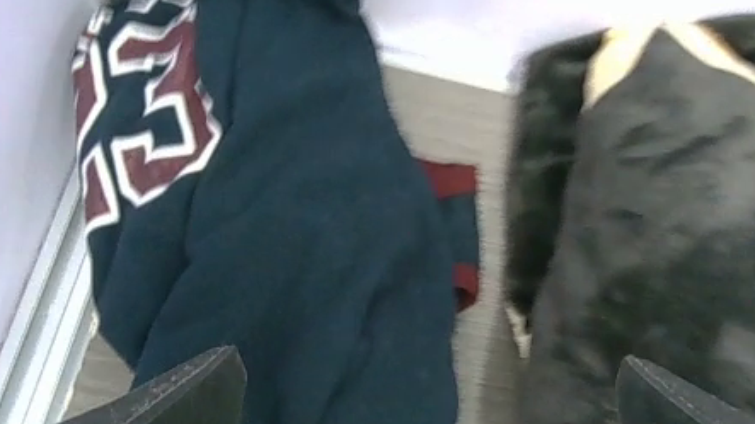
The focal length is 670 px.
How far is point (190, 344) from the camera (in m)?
0.292
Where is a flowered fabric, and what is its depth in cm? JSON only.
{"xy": [728, 252], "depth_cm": 27.6}
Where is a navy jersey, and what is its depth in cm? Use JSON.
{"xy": [268, 218], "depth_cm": 31.7}
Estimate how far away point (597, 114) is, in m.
0.350
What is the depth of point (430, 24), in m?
0.412
